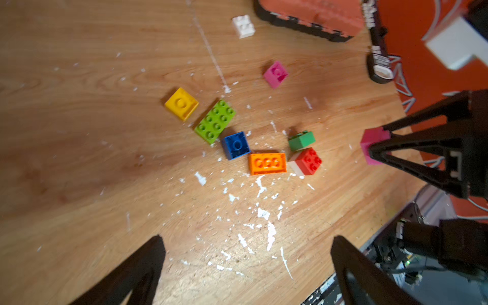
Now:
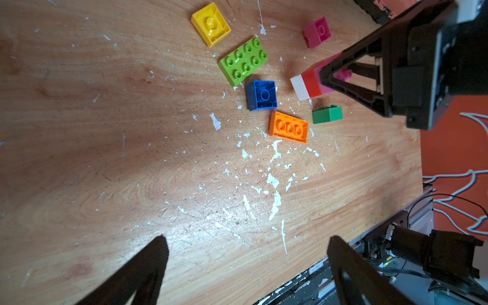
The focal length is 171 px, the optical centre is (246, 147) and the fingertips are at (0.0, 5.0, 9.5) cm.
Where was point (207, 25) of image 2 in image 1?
[178, 105]
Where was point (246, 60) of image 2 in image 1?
[216, 121]
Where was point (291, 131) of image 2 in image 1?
[270, 165]
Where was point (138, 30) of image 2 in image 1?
[126, 128]
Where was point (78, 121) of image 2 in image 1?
[92, 213]
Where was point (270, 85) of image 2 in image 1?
[240, 135]
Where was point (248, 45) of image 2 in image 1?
[215, 108]
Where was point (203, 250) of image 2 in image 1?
[211, 293]
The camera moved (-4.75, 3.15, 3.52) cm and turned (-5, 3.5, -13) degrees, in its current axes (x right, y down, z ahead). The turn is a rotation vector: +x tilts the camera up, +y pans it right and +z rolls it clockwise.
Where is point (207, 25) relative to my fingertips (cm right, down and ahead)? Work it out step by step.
Same point in image 1: (178, 105)
Lens distortion: small, but non-square pixels can throw off triangulation
Depth ≈ 18.6 cm
Right of the camera ≈ -4.3 cm
Down from the camera ≈ -12.5 cm
Offset = (right, down, depth) - fingertips = (-4.3, -12.5, 18.6) - (0.0, 5.0, 9.5) = (-4.3, -17.5, 9.1) cm
Between the fingers? no
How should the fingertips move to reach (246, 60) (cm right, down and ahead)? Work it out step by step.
Same point in image 1: (216, 121)
Lens distortion: small, but non-square pixels can throw off triangulation
Depth ≈ 21.3 cm
Right of the camera ≈ 0.0 cm
Down from the camera ≈ -10.1 cm
Offset = (right, down, depth) - fingertips = (0.0, -10.1, 21.3) - (0.0, 5.0, 9.5) = (0.0, -15.1, 11.8) cm
Between the fingers? no
